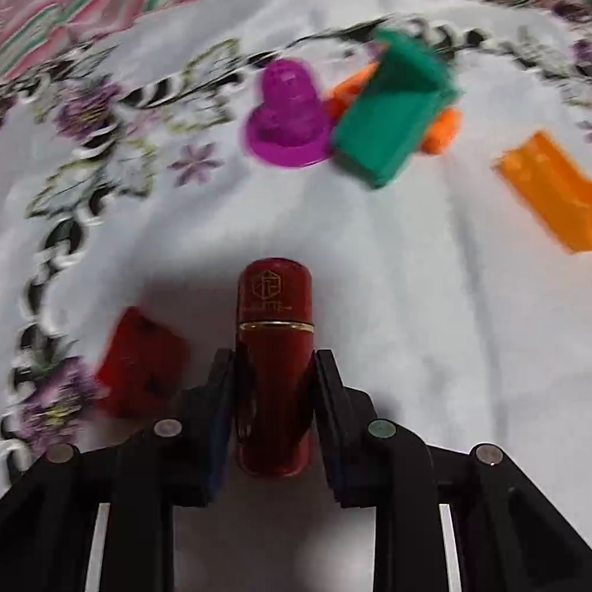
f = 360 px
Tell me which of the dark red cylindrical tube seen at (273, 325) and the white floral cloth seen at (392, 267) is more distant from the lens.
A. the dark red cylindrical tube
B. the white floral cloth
B
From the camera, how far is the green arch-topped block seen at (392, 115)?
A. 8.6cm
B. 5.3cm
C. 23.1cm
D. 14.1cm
D
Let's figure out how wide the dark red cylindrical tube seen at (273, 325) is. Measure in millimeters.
22mm
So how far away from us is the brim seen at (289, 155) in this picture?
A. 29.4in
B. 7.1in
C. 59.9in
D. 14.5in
B
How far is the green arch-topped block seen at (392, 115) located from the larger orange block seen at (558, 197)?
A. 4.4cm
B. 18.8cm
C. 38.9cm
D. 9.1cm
D
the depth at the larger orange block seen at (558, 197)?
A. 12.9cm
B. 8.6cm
A
